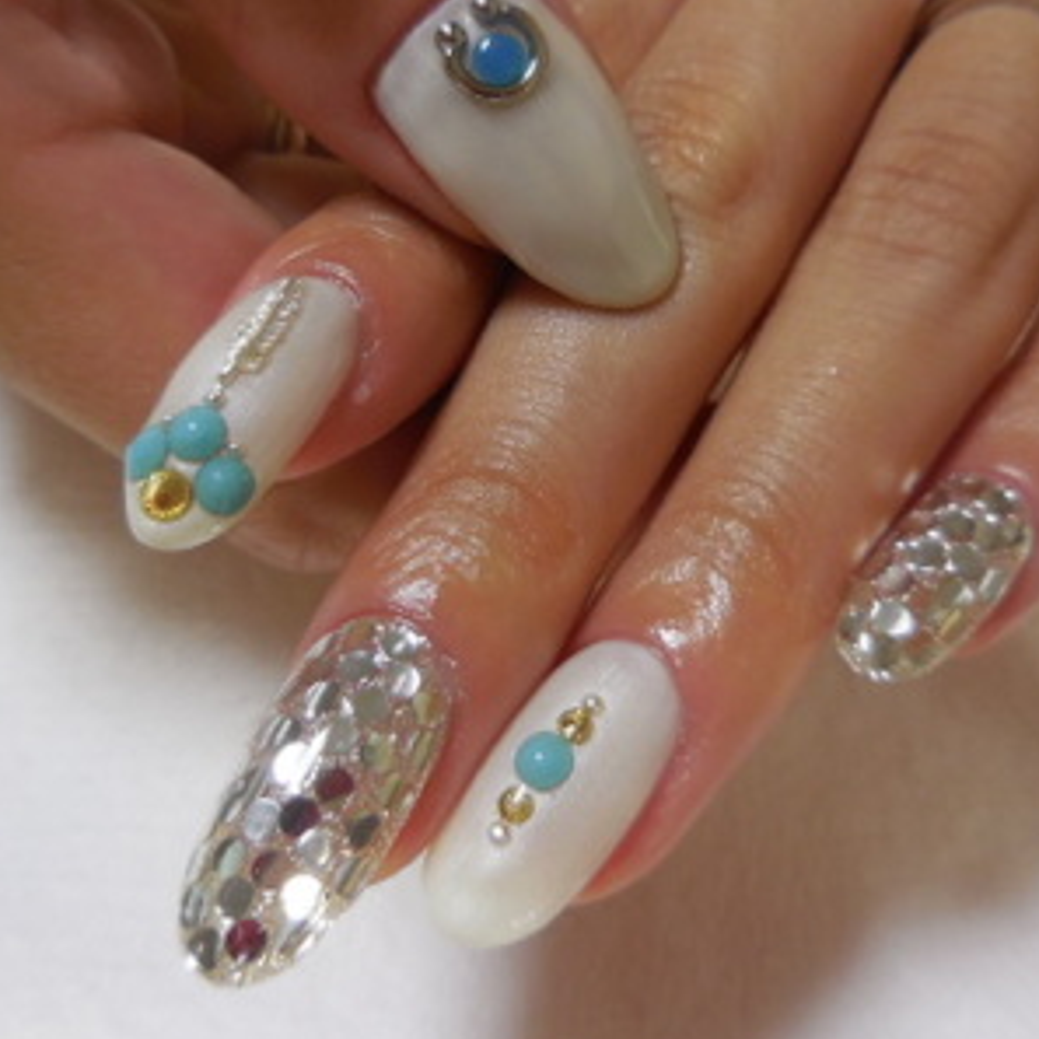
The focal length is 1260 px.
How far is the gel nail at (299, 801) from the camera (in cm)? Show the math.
Endpoints: (411, 622), (222, 985)
True span ≈ 2.6 cm
Span in the image = sqrt((411 - 222)^2 + (985 - 622)^2) = 409 px
Depth = focal length * true span / span in the image = 1260 * 2.6 / 409 = 8.0 cm
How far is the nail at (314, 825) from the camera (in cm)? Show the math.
Endpoints: (411, 622), (222, 986)
True span ≈ 2.6 cm
Span in the image = sqrt((411 - 222)^2 + (986 - 622)^2) = 410 px
Depth = focal length * true span / span in the image = 1260 * 2.6 / 410 = 8.0 cm
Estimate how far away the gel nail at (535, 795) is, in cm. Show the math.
Endpoints: (653, 648), (458, 940)
True span ≈ 2.3 cm
Span in the image = sqrt((653 - 458)^2 + (940 - 648)^2) = 351 px
Depth = focal length * true span / span in the image = 1260 * 2.3 / 351 = 8.3 cm
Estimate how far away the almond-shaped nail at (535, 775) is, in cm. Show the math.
Endpoints: (658, 653), (453, 937)
True span ≈ 2.3 cm
Span in the image = sqrt((658 - 453)^2 + (937 - 653)^2) = 350 px
Depth = focal length * true span / span in the image = 1260 * 2.3 / 350 = 8.3 cm
